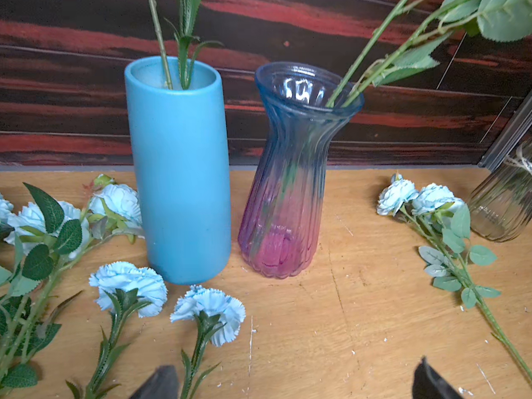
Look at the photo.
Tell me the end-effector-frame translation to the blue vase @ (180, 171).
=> left: 9.1 centimetres; up: 1.2 centimetres; forward: 16.7 centimetres
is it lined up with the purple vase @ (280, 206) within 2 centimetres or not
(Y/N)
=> N
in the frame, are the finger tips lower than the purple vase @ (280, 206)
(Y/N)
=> Y
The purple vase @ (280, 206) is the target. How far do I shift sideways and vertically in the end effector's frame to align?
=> left: 0.7 centimetres; down: 3.7 centimetres
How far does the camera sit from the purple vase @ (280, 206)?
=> 29.9 centimetres
